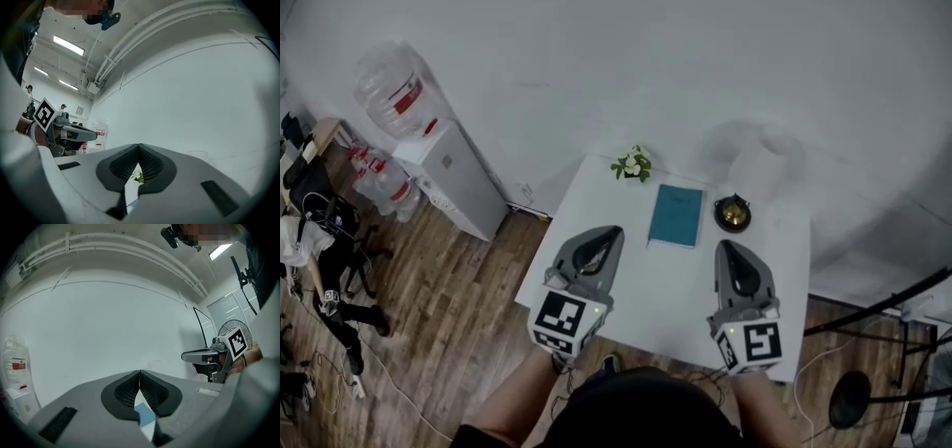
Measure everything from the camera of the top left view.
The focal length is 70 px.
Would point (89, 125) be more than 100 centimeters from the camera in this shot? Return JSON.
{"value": true}
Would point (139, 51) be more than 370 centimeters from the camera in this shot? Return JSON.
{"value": false}
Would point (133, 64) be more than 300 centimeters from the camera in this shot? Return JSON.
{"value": false}
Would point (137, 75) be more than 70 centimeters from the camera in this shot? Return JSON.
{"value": true}
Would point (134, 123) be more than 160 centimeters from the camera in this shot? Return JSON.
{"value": false}
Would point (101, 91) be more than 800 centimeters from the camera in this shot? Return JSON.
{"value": false}
